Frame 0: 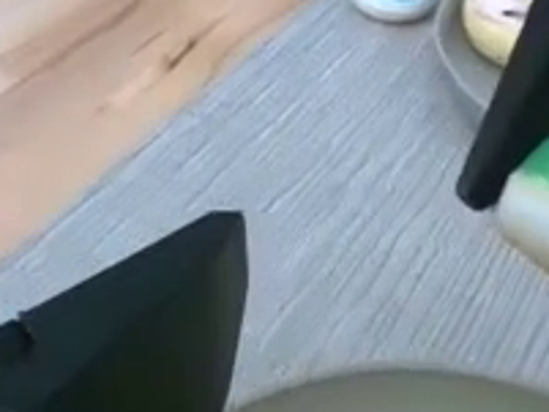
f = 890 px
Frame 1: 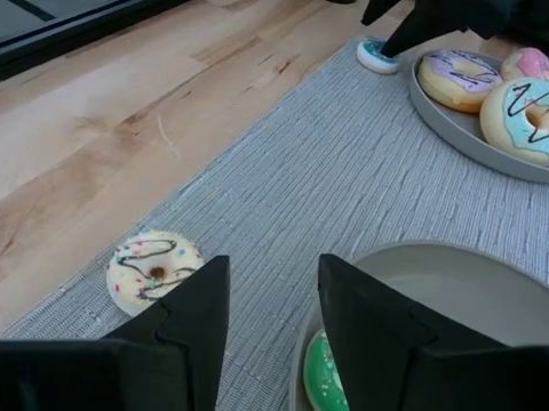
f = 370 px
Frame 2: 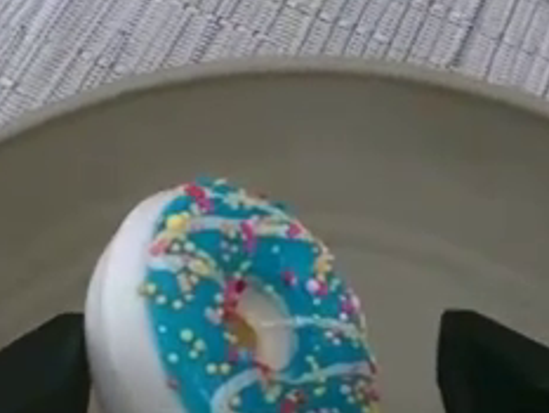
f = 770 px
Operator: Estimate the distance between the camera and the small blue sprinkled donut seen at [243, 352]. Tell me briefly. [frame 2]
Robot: Maybe 9.9 cm.
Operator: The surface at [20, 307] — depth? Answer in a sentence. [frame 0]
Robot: It's about 33.7 cm away.
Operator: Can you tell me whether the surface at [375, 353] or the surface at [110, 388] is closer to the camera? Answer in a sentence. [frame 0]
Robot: That's the surface at [110, 388].
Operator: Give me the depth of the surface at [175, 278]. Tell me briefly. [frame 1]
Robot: 18.0 cm, roughly.
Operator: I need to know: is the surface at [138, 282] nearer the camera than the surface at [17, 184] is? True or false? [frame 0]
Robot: True.
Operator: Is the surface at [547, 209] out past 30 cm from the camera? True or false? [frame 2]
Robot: False.
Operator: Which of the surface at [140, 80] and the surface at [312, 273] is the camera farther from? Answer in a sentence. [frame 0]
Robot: The surface at [140, 80] is farther.
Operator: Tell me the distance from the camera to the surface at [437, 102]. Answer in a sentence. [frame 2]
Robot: I'd say 13.3 cm.
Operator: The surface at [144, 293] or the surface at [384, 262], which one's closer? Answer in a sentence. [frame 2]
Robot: The surface at [144, 293] is closest.
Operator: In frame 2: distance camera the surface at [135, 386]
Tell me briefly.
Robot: Maybe 9.4 cm.
